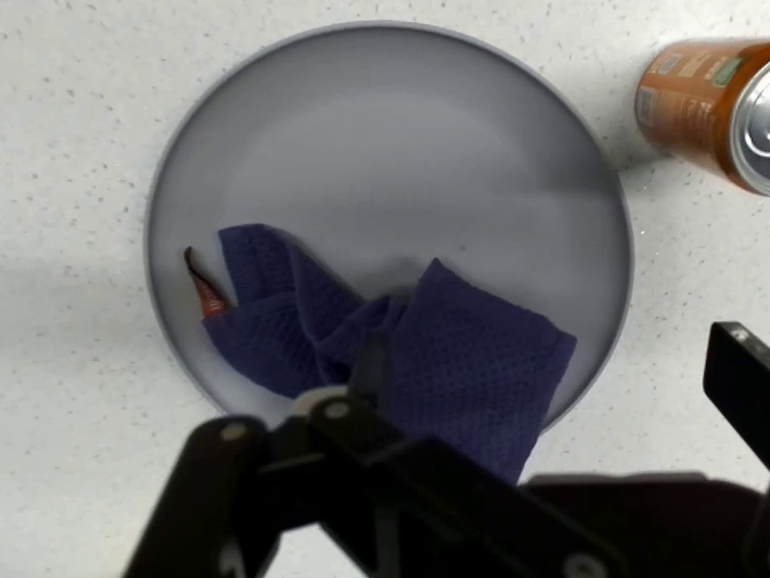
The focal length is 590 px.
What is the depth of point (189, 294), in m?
0.332
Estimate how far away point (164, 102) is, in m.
0.300
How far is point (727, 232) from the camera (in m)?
0.328
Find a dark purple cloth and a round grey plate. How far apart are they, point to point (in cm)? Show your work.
Dark purple cloth: at (482, 354), depth ≈ 29.5 cm
Round grey plate: at (386, 141), depth ≈ 30.5 cm
Gap across the image ≈ 12.0 cm
Depth gap = 30.5 − 29.5 = 1.0 cm
Distance = √(gap across the image² + depth gap²) = √(12.0² + 1.0²) = 12.0 cm
